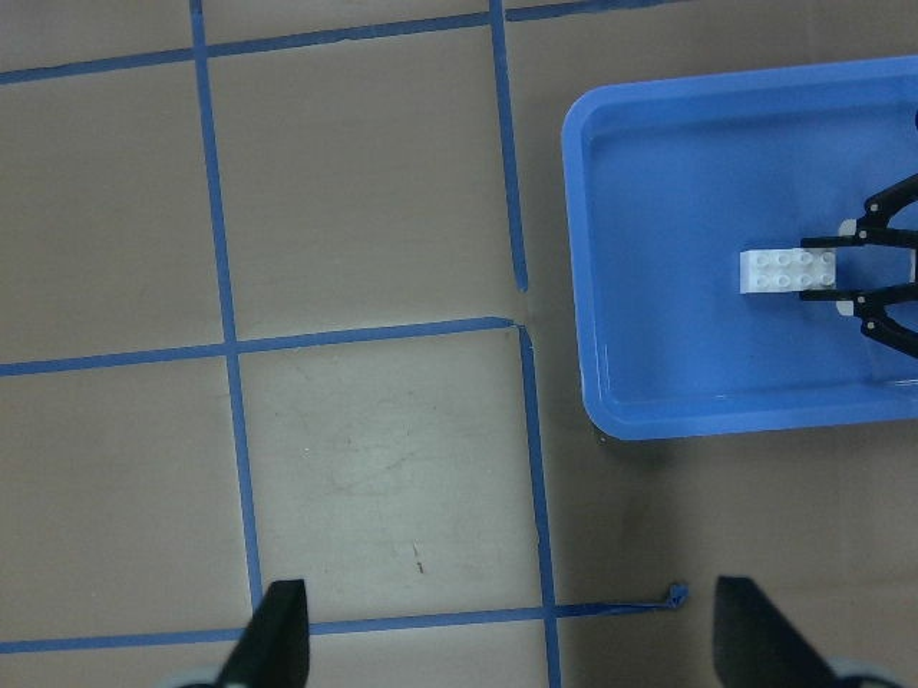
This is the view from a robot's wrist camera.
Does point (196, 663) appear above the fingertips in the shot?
no

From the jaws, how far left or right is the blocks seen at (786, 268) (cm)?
22.9 centimetres to the right

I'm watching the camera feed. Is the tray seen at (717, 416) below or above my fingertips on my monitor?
above

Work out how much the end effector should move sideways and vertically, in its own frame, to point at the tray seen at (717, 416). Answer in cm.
17.6 centimetres to the right; 3.3 centimetres down

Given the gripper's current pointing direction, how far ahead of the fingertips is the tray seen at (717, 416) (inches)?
around 13.3 inches

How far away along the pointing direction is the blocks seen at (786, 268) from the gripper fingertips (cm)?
around 35.4 centimetres

